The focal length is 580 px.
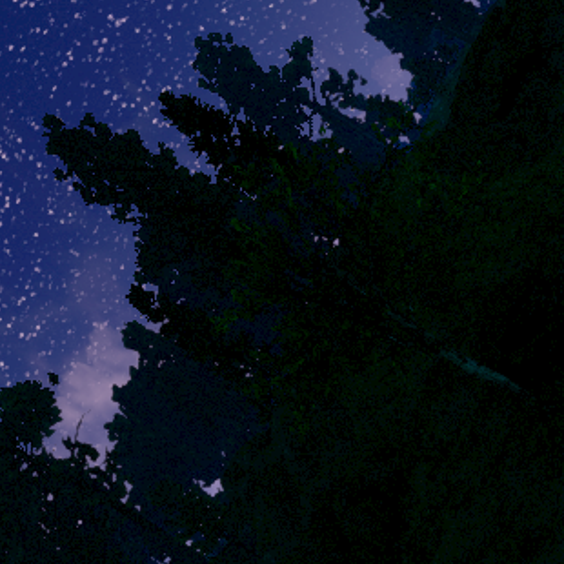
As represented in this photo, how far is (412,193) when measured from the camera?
32.9 m

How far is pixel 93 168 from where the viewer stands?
6857 cm

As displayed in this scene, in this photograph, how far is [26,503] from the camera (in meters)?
77.9

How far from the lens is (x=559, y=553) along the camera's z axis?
11.1 metres

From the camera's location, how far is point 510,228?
2681 cm

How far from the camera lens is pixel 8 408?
224 ft
